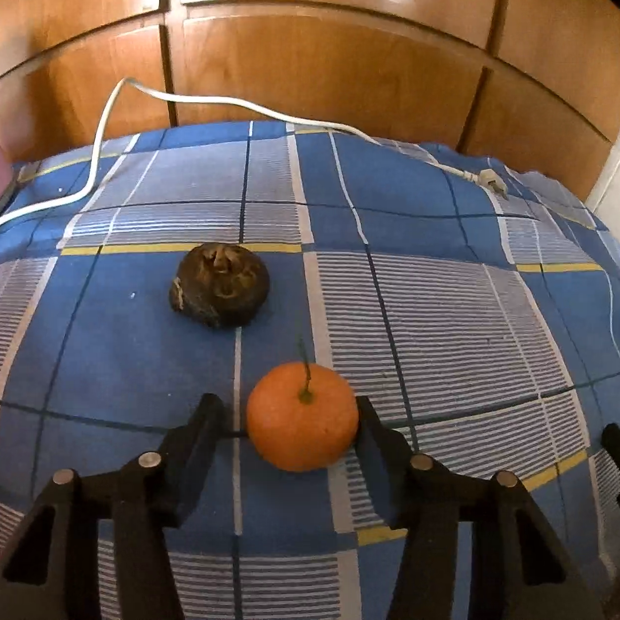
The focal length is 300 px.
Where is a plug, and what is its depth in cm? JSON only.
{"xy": [492, 180], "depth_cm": 23.7}
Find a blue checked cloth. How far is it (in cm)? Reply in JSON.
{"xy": [435, 324], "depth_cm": 15.5}
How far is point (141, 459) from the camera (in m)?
0.069
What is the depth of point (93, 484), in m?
0.060
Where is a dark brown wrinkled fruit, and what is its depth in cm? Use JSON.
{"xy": [220, 290], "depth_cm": 13.2}
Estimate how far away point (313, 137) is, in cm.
24.6
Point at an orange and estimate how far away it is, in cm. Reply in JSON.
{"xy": [303, 417], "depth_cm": 9.2}
